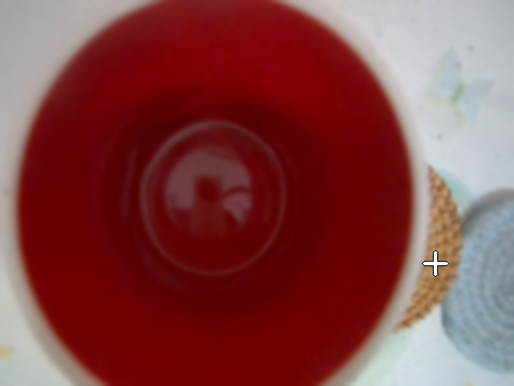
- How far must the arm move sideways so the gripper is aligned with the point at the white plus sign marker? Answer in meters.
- right by 0.134 meters
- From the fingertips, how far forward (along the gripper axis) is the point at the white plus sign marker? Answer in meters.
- 0.047 meters
